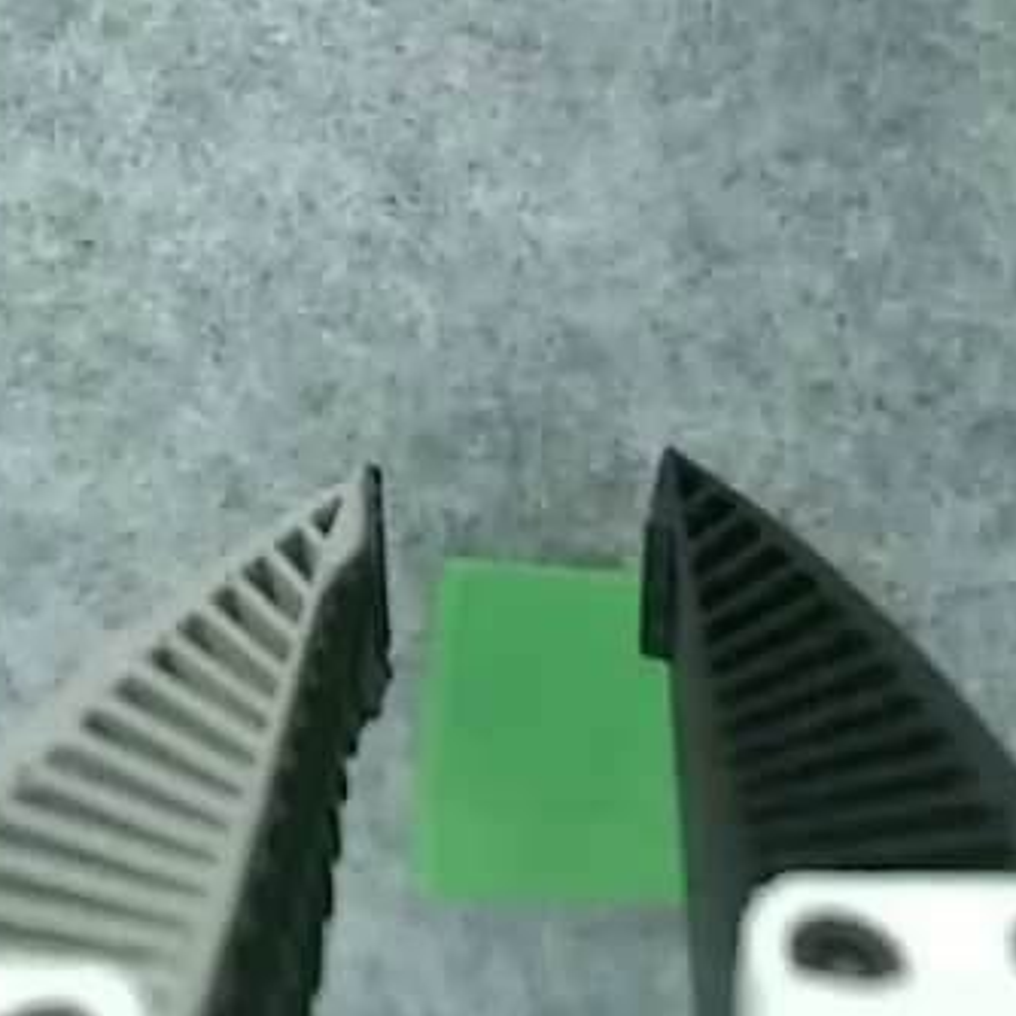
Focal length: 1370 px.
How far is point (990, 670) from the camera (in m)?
0.167
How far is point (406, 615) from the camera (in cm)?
15.7
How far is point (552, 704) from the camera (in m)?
0.151
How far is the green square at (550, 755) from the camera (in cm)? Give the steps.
Physical span ≈ 3.6 cm
Edge pixels: (544, 900), (558, 563)
Span in the image = √((558 − 544)² + (900 − 563)²) = 337 px
Distance = focal length × physical span ÷ span in the image = 1370 × 3.6 ÷ 337 = 14.6 cm
